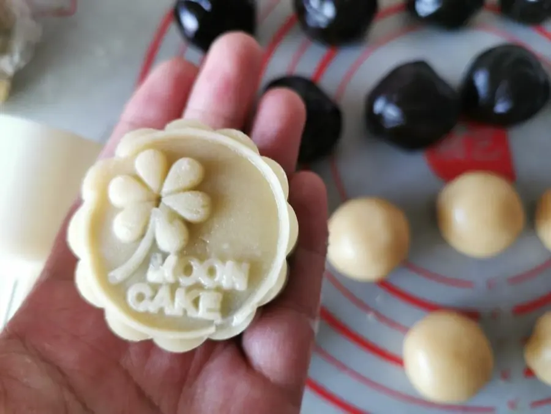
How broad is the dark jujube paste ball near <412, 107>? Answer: 3 cm
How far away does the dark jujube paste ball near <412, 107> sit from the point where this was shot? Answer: 31 cm
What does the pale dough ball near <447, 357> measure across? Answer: 3 cm
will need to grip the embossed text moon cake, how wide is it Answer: 6 cm
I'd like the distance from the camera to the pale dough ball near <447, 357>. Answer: 30 cm
